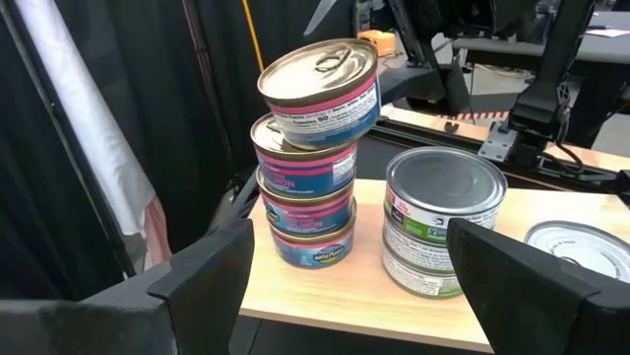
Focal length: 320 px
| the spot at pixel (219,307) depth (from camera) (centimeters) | 8 |
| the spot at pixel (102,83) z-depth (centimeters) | 105 |
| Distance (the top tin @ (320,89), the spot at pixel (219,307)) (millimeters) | 155 |
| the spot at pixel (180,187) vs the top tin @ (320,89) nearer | top tin @ (320,89) |
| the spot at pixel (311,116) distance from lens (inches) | 8 |
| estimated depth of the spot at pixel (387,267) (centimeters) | 28 |
